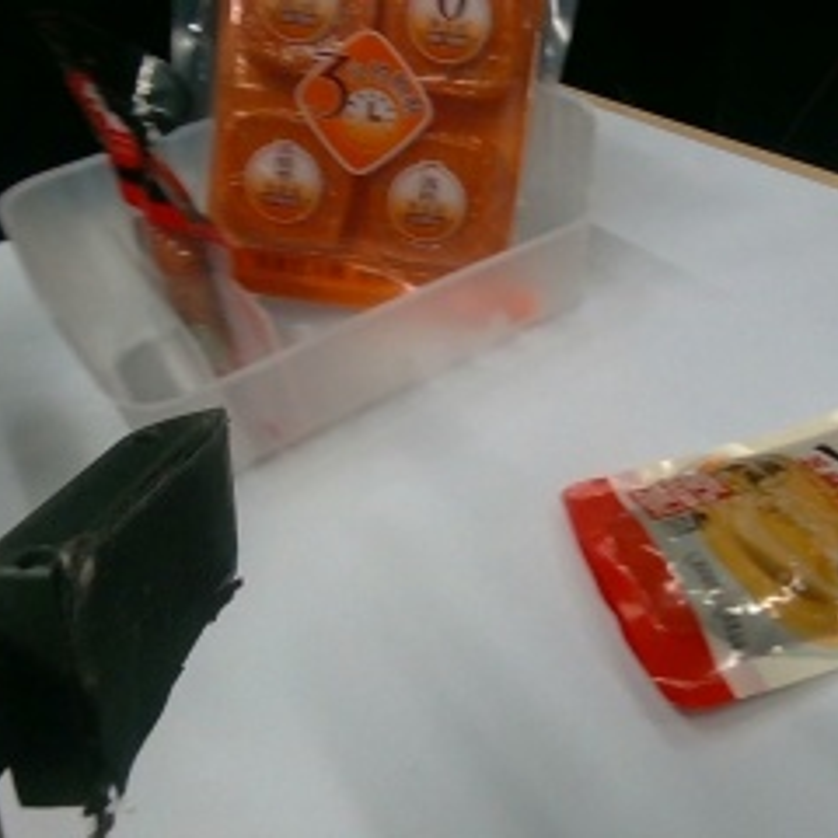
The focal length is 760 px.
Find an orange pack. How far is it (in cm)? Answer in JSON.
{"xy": [375, 89], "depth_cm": 34.1}
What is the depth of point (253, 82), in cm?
34.9
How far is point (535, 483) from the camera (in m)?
0.29
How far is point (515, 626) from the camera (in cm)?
24.6
